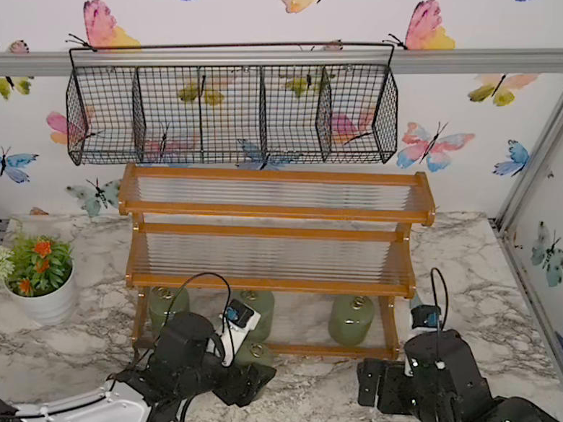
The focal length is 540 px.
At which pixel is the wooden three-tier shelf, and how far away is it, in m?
(320, 262), 1.165 m
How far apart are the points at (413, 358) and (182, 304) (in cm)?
46.7
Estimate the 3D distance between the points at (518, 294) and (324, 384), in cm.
46.5
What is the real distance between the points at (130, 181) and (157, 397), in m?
0.384
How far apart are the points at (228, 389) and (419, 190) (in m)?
0.445
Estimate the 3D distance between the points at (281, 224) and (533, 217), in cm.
55.5
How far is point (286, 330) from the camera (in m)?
1.058
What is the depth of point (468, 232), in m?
1.222
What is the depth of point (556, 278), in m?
1.095
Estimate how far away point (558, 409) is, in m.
0.952
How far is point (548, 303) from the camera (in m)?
1.137
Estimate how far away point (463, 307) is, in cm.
109.3
